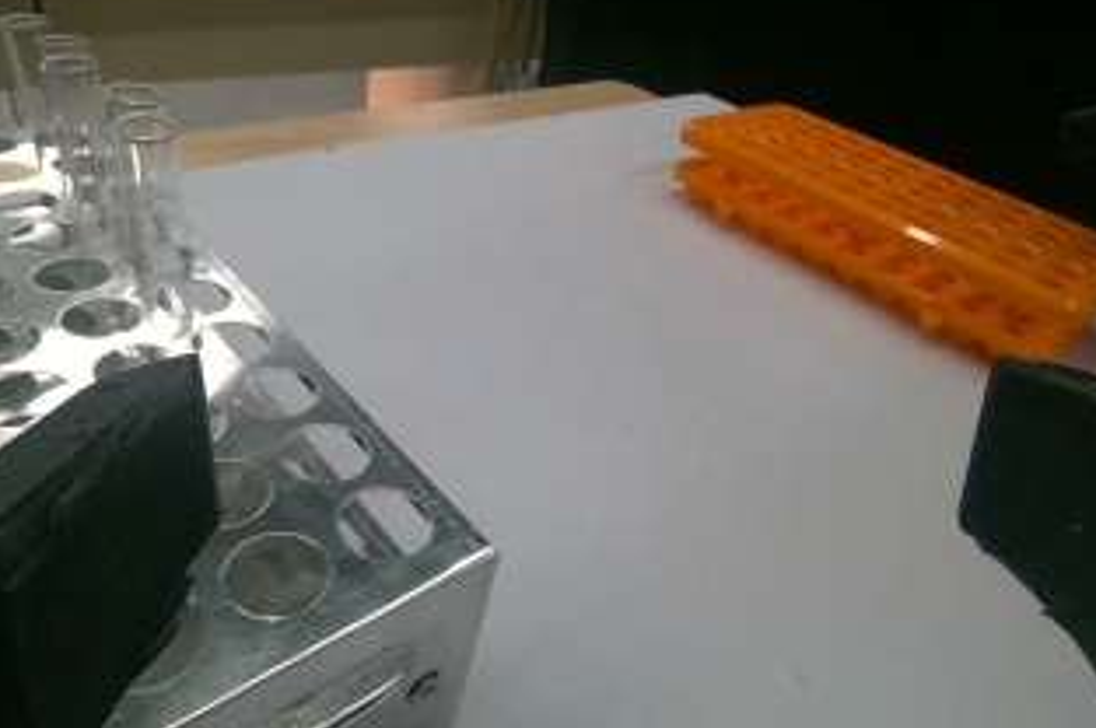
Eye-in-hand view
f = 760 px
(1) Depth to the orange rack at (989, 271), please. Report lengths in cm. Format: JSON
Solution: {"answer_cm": 37.2}
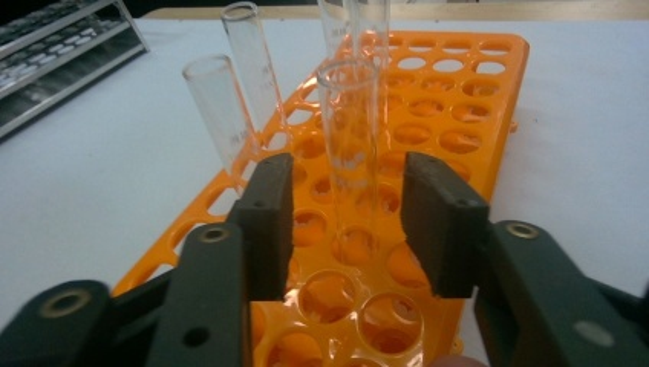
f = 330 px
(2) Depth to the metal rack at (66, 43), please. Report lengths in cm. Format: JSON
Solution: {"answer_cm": 38.4}
